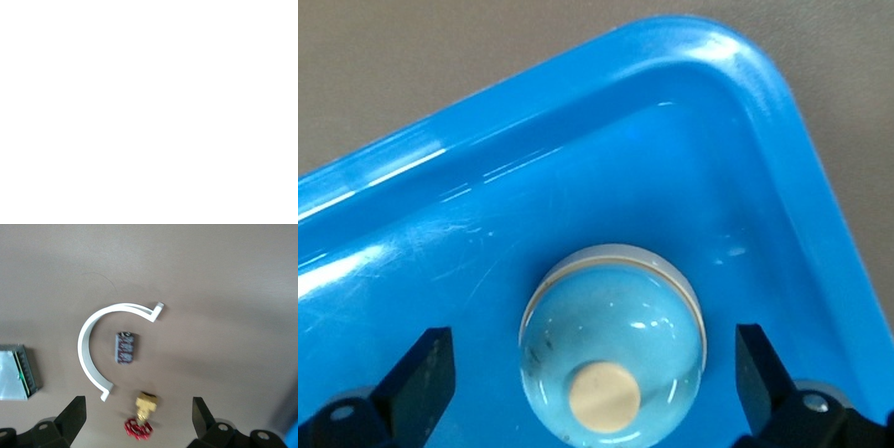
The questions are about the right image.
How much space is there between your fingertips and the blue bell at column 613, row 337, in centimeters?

Around 2.8 centimeters to the blue bell at column 613, row 337.

